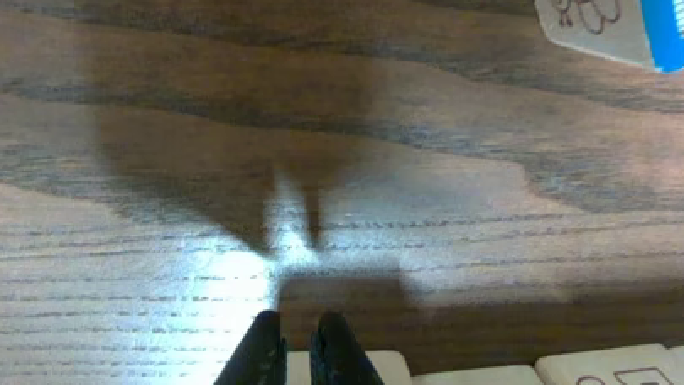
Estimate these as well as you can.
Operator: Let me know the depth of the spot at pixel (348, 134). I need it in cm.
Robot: Around 10.2 centimeters.
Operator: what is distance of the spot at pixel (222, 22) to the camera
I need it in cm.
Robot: The camera is 9.1 centimeters from the spot at pixel (222, 22).
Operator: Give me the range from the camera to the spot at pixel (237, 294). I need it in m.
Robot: Maybe 0.112 meters.
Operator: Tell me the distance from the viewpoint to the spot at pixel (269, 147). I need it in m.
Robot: Depth: 0.101 meters.
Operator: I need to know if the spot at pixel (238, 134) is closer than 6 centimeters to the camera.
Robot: nope
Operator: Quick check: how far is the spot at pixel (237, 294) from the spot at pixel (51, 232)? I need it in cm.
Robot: roughly 3.8 centimeters
